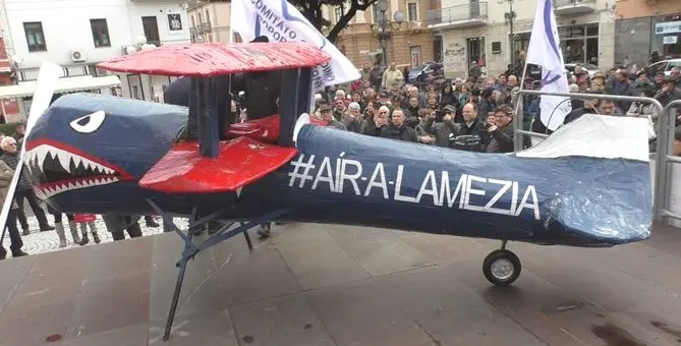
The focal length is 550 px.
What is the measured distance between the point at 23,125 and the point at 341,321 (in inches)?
378

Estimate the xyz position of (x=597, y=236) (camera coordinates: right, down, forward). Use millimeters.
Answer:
(1813, 450, 3884)

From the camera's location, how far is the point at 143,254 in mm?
6407

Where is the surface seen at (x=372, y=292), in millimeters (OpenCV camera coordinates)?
(286, 1084, 4980)

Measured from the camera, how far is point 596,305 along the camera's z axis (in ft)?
14.4

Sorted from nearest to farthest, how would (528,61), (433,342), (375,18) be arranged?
(433,342) < (528,61) < (375,18)

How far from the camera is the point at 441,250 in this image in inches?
229

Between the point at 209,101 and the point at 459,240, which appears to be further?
the point at 459,240

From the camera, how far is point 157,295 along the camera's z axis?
207 inches

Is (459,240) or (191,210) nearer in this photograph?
(191,210)

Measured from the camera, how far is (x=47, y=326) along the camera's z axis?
188 inches

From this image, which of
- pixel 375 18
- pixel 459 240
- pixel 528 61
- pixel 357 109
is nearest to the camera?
pixel 459 240

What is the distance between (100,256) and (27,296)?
3.38 feet

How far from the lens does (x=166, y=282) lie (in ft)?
18.3

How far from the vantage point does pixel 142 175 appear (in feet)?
14.9

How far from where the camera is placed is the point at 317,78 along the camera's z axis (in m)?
5.58

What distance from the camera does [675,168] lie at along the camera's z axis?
5.89m

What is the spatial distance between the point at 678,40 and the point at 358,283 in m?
27.5

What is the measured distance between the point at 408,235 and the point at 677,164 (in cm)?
296

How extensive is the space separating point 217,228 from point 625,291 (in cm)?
450

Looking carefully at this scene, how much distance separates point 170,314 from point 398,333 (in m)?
1.79

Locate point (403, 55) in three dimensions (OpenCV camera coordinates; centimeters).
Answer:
(610, -1136, 5311)

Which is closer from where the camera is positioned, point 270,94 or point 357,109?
point 270,94
